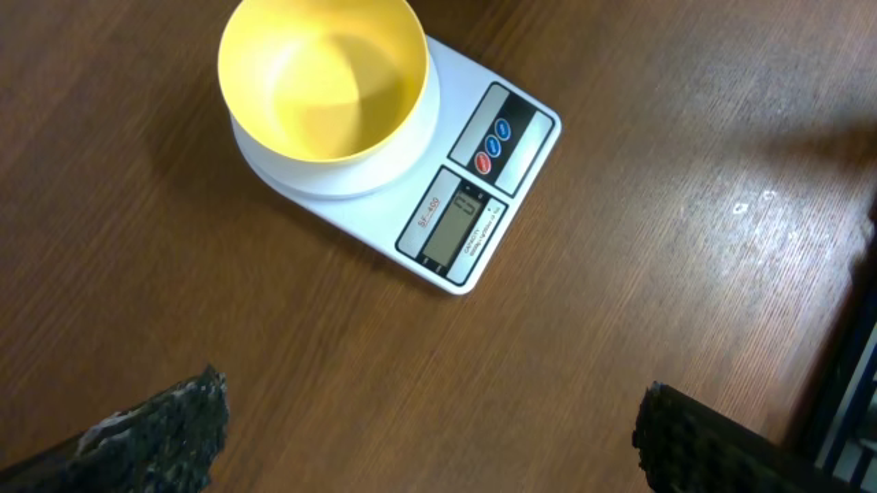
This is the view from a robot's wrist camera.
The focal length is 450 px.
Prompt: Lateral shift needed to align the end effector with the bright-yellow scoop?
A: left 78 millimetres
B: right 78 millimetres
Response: A

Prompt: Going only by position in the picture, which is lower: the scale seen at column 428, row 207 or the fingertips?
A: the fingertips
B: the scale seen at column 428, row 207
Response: A

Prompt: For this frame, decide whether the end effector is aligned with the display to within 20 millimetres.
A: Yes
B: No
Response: B

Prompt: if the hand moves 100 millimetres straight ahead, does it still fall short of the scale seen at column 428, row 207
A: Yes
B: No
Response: A

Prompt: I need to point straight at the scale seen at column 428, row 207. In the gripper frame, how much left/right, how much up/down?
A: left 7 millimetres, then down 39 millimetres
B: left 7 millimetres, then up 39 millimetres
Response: A

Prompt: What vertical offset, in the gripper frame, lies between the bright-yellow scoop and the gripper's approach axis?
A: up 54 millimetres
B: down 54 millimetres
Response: A

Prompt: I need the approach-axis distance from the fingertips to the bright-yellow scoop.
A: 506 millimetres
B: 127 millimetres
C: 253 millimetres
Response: C

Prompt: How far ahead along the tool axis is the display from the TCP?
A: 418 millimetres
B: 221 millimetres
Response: B

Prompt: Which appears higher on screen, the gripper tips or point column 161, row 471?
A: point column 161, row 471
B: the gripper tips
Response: B

